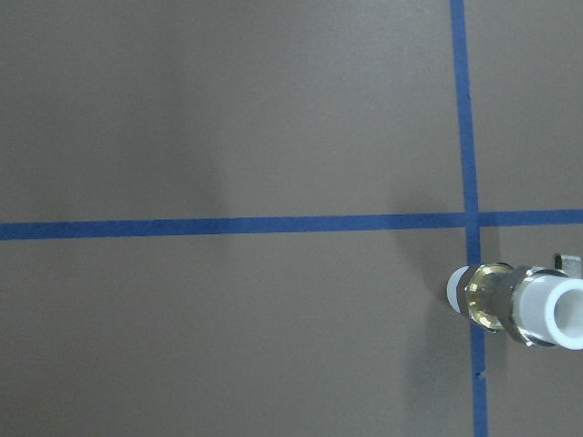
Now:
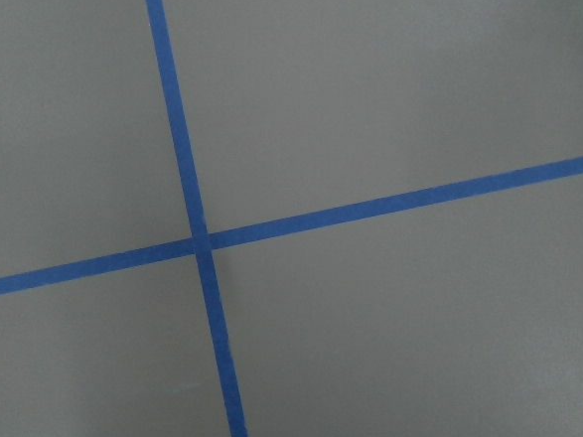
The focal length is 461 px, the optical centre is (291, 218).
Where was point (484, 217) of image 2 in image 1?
[147, 253]
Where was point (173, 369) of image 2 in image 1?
out of view
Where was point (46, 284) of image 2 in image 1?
out of view
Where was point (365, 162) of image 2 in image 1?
[37, 178]
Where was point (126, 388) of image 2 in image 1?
out of view
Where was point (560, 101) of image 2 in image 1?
[244, 155]
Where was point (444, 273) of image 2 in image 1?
[95, 302]
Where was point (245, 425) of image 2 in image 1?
out of view
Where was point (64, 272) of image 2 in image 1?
out of view
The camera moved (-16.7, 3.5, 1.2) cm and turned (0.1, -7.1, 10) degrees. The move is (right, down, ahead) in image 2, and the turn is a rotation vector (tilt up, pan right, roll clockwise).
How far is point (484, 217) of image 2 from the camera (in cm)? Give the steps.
In image 1: (147, 253)
Lens distortion: small
Corrected for the turn = (147, 253) rotated by (-0.1, 7.1, -10) degrees = (215, 272)
Disparity in x = 215 - 484 = -269 px
Pixels from centre = 215 - 291 = -76 px
Depth = (focal length × move right - pixels from centre × move ahead) / disparity = (461 × (-16.7) - (-76) × 1.2) / (-269) = (-7698.7 - (-91.2)) / (-269) = -7607.5 / (-269) = 28.3 cm
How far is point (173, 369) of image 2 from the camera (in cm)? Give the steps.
In image 1: out of view, so can't triangulate
Estimated depth ≈ 28.2 cm
